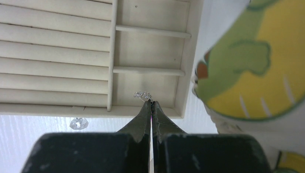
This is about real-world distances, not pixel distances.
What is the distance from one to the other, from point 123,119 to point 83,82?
64mm

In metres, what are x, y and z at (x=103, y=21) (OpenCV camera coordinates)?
(-0.050, -0.065, 0.161)

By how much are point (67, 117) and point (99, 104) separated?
0.139ft

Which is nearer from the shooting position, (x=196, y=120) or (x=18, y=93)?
(x=18, y=93)

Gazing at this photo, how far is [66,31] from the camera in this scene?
157mm

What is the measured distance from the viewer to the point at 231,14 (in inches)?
7.40

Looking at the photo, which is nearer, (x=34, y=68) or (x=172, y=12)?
(x=34, y=68)

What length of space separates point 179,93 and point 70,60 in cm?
12.7

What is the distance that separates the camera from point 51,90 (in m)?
0.162

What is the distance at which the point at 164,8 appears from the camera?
0.565 feet

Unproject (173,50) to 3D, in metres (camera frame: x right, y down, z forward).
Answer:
(0.025, -0.042, 0.186)

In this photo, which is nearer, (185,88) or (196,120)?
(185,88)

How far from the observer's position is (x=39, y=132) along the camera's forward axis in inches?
7.19

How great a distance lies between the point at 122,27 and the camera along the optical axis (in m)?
0.160

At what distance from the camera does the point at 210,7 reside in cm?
18.1

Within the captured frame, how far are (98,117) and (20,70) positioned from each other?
0.086 metres

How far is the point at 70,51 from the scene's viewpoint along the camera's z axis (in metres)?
0.160
